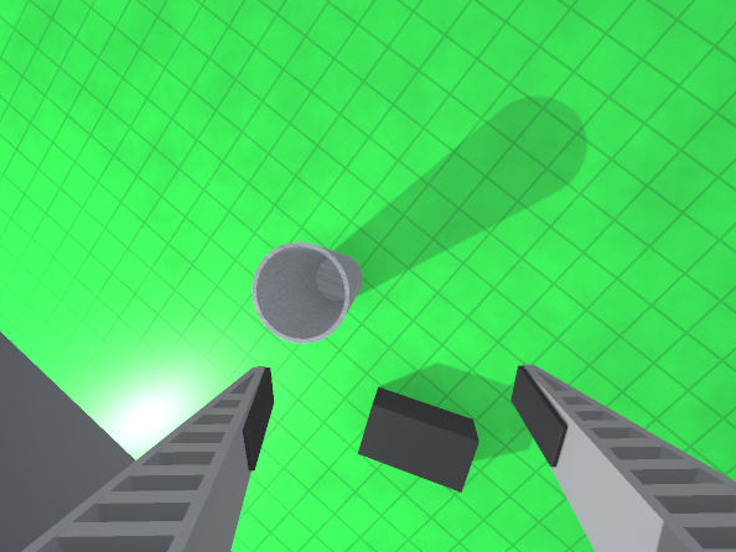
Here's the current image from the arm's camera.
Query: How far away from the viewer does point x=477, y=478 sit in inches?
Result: Roughly 12.8 in.
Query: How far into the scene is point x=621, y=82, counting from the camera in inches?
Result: Roughly 11.1 in.
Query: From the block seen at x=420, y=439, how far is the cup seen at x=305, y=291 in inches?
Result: Roughly 6.1 in.
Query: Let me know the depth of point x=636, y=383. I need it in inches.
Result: Roughly 11.8 in.
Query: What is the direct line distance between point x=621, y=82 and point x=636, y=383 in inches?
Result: Roughly 9.4 in.
